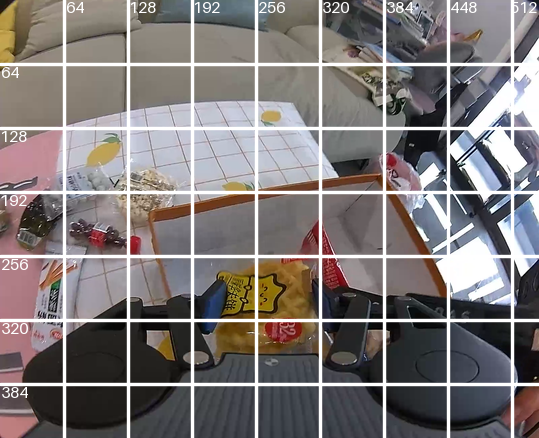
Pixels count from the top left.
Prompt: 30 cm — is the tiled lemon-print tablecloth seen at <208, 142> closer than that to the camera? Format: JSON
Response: {"answer": false}

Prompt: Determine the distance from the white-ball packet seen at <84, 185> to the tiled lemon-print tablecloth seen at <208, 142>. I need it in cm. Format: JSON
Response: {"answer_cm": 21.7}

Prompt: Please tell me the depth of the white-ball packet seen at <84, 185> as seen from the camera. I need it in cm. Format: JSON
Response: {"answer_cm": 26.0}

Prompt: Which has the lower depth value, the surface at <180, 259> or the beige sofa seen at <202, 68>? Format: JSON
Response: {"answer": "surface at <180, 259>"}

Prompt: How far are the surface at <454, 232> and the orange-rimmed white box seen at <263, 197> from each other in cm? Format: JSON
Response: {"answer_cm": 210.9}

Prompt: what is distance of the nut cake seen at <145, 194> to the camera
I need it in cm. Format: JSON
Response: {"answer_cm": 28.7}

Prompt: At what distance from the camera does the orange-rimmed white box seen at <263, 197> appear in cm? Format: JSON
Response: {"answer_cm": 24.1}

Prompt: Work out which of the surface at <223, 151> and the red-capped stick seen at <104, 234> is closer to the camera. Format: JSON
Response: {"answer": "red-capped stick seen at <104, 234>"}

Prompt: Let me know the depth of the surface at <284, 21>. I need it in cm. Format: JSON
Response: {"answer_cm": 91.5}

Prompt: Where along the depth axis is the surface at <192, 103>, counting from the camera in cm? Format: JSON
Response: {"answer_cm": 44.0}

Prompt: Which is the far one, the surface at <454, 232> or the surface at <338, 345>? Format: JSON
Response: {"answer": "surface at <454, 232>"}

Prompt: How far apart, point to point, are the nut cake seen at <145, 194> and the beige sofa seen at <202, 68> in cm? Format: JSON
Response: {"answer_cm": 41.0}

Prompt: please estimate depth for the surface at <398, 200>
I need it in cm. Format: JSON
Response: {"answer_cm": 30.5}

